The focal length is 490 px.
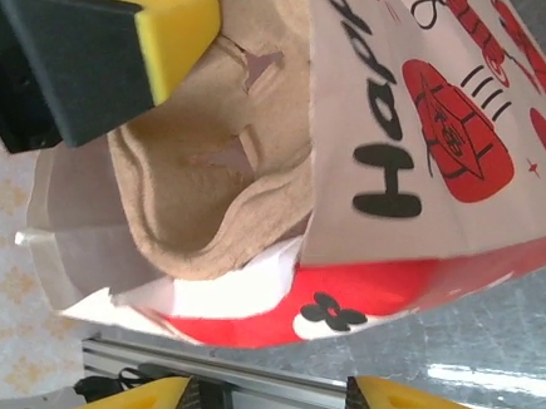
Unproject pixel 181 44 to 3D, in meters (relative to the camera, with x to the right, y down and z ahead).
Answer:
(-0.030, -0.052, 0.159)

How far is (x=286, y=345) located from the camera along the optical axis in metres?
0.462

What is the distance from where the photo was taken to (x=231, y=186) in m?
0.187

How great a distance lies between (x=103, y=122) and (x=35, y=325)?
0.741 meters

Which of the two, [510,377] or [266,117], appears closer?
[266,117]

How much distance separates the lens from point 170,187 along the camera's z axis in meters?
0.174

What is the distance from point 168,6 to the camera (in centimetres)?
14.8

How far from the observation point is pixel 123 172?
0.569 feet

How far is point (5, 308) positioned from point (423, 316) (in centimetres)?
67.3

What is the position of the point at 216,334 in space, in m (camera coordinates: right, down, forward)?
(-0.018, 0.041, 0.155)

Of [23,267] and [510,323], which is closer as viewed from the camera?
[510,323]

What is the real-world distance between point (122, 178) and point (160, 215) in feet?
0.065

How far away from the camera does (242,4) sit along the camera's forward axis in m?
0.167

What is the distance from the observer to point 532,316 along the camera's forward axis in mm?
300

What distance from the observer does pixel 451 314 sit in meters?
0.339

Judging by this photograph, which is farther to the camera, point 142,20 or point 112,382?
point 112,382

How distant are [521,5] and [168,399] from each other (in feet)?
1.029
